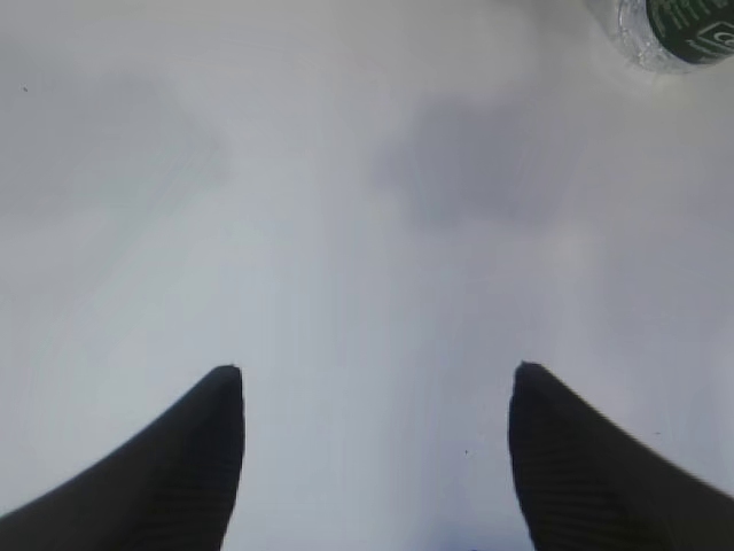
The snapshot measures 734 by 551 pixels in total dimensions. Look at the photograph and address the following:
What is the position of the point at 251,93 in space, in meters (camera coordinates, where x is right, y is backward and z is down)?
(-0.056, -0.276, -0.080)

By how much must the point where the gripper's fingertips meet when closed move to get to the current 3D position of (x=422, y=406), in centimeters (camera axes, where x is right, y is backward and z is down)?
(2.6, -17.2, 4.6)

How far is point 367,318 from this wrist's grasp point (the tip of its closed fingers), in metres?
0.167

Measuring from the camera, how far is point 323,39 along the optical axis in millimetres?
278

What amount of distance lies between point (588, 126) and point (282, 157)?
0.522 ft

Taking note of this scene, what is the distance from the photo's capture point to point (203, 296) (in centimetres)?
27.7

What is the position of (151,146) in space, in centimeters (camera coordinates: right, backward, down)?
(-10.3, -27.2, -5.3)

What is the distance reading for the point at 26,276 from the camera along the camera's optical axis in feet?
0.878

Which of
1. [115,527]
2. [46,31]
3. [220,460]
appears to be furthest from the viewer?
[46,31]

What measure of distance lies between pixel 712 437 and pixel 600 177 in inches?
6.16

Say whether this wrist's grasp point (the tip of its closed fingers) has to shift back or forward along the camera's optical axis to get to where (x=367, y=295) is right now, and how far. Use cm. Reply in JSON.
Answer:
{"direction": "forward", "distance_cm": 16.6}

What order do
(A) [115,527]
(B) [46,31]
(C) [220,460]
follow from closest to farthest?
1. (A) [115,527]
2. (C) [220,460]
3. (B) [46,31]

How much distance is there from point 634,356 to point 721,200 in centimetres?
9.6

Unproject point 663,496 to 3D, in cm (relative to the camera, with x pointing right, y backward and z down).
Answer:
(3.7, -7.2, 3.0)

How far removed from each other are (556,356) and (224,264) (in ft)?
0.586

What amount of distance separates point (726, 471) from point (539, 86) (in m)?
0.234

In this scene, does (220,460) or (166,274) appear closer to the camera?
(220,460)

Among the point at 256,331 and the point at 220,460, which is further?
the point at 256,331

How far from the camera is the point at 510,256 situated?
294mm

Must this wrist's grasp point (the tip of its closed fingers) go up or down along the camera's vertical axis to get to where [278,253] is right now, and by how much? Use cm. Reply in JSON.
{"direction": "up", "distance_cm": 3.4}

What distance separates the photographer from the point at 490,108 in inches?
11.39

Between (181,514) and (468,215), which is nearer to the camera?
(181,514)

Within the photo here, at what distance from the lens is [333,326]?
28.5 centimetres

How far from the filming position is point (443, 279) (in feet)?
0.954

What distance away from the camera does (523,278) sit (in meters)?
0.295

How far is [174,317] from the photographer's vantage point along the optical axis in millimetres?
276

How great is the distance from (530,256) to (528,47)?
10.7 cm
